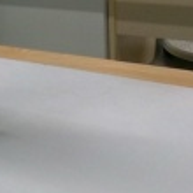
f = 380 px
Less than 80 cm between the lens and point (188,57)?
No
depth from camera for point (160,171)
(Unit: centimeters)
29.6 cm
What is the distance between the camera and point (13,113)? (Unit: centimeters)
39.3 cm
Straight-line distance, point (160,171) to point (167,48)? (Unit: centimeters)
182.8 cm
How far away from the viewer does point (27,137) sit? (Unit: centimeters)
34.8 cm
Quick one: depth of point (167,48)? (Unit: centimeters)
206.8 cm
